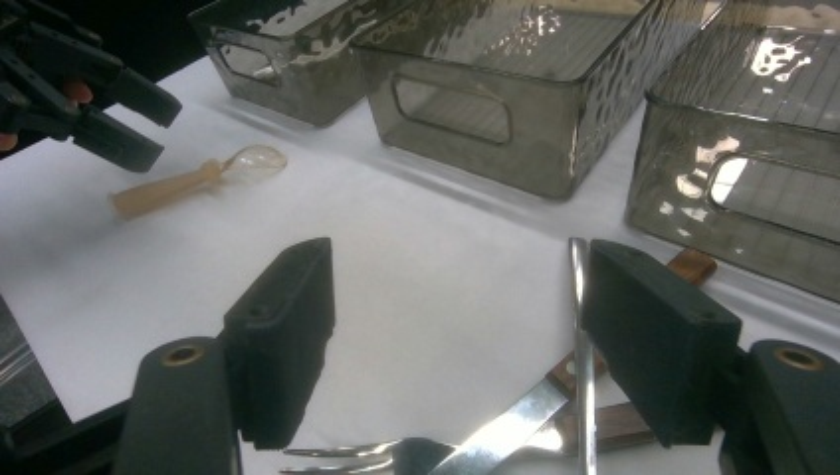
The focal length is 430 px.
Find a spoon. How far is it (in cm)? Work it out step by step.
Position in the image: (258, 161)
Opposite edges: (113, 206), (281, 153)
Span in pixels = √((281 - 113)² + (206 - 153)²) = 176 px
True span ≈ 12.5 cm
Distance = focal length · true span / span in pixels = 430 · 12.5 / 176 = 30.5 cm
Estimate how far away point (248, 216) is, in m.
0.29
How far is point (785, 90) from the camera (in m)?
0.28
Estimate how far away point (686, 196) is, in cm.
19.3
